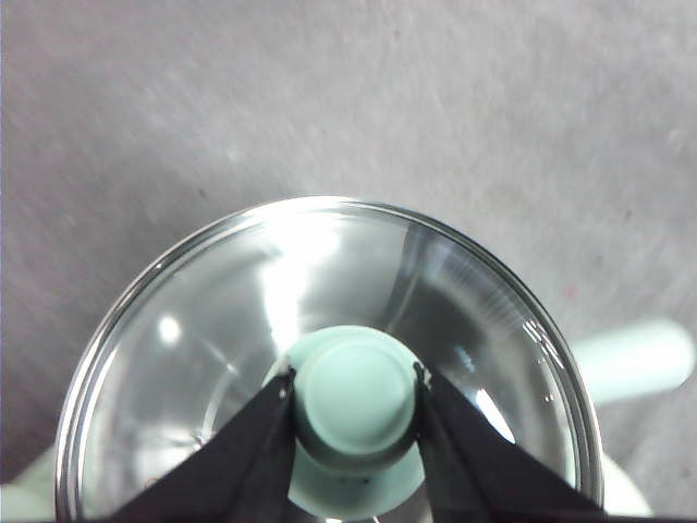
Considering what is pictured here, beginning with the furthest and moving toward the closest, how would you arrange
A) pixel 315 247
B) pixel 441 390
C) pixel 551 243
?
pixel 551 243 → pixel 315 247 → pixel 441 390

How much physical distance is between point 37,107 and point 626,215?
17.81 inches

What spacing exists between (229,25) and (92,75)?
0.12 meters

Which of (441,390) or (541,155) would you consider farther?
(541,155)

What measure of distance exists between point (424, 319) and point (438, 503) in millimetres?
91

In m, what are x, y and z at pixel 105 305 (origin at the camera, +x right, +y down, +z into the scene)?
(-0.158, 0.027, 0.312)

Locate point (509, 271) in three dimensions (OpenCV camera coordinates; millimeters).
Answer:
(54, 3, 175)

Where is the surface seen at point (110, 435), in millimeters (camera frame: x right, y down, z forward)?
(-74, 52, 150)

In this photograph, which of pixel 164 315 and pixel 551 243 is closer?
pixel 164 315

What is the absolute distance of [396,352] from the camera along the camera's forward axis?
0.11 meters

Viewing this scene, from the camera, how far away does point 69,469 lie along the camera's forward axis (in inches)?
5.38

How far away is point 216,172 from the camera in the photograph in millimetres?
359

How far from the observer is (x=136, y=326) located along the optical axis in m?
0.16

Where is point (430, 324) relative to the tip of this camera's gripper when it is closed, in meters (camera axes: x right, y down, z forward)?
(0.027, -0.006, 0.064)

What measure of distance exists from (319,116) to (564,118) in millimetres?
209

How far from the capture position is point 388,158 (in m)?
0.39

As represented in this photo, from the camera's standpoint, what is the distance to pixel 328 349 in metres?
0.11

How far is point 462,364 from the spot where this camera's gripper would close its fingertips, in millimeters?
70

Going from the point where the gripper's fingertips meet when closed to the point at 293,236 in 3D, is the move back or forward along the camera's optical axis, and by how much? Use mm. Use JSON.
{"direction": "forward", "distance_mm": 55}

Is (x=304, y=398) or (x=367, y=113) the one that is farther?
(x=367, y=113)

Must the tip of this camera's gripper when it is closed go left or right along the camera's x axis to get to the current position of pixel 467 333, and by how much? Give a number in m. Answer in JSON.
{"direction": "right", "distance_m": 0.040}

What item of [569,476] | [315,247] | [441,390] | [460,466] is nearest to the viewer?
[460,466]

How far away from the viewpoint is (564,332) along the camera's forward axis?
347 millimetres

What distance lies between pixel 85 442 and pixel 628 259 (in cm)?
37.2

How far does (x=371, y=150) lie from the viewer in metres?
0.39

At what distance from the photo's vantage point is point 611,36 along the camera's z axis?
47.3 centimetres
